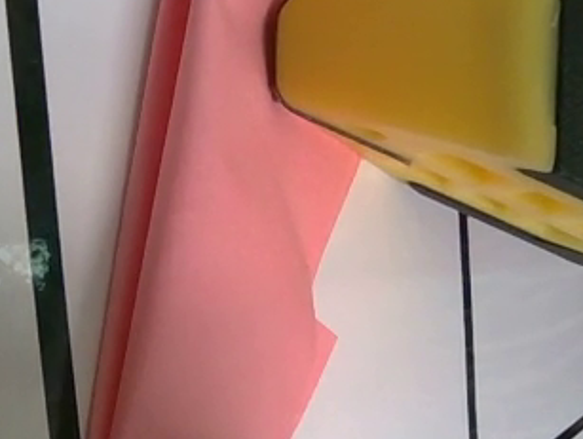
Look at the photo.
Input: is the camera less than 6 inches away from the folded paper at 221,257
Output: yes
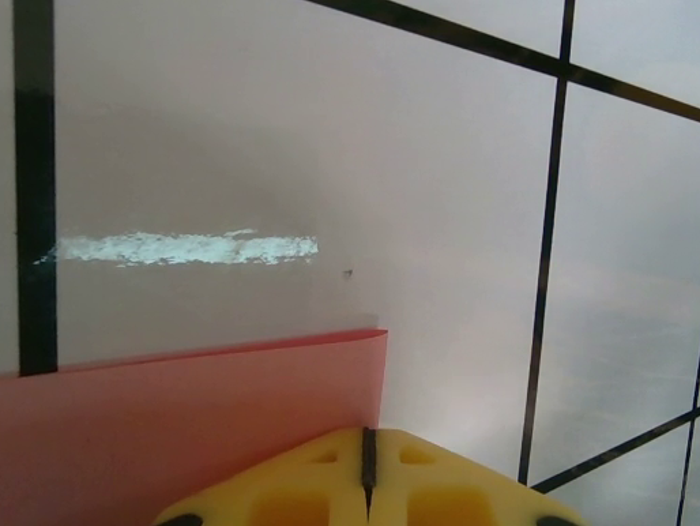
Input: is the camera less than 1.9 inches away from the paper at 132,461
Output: no
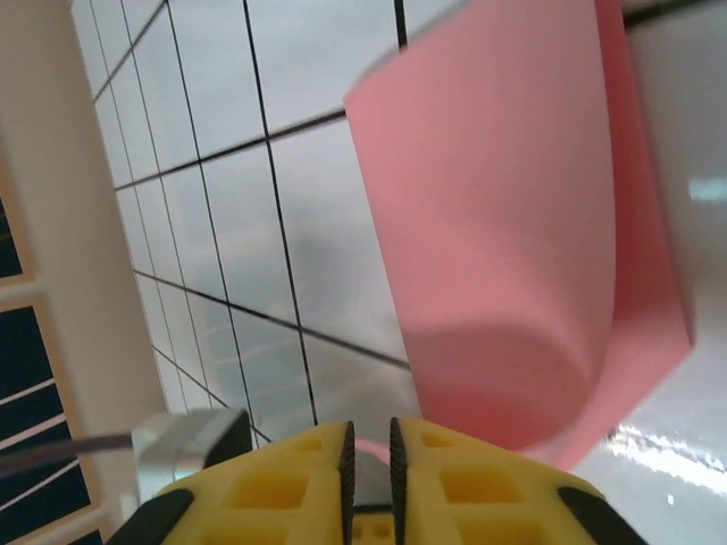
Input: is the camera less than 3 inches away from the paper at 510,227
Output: no
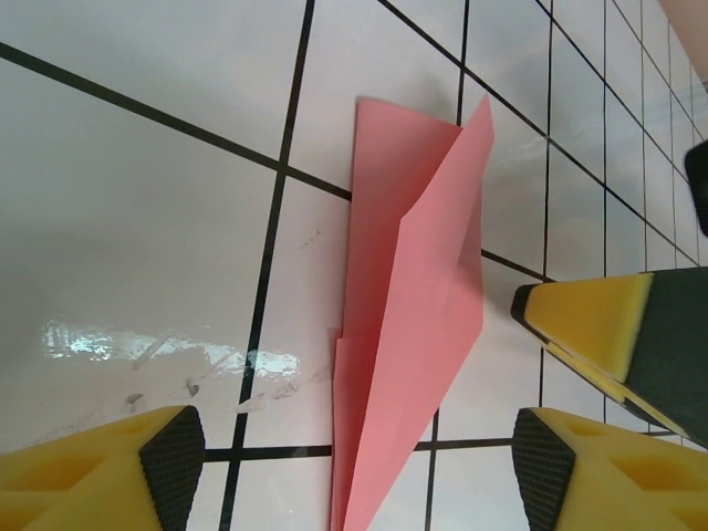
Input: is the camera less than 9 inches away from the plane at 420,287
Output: yes
